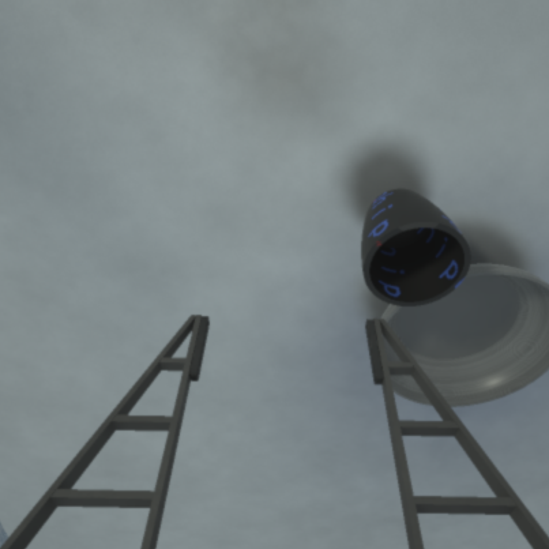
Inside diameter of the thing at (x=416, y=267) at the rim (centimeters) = 5
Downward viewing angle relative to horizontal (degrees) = 51
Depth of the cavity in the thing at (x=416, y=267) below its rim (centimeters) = 4
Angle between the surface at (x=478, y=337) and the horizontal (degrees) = 0
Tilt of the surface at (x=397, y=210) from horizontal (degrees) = 83
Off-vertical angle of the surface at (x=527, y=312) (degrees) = 53
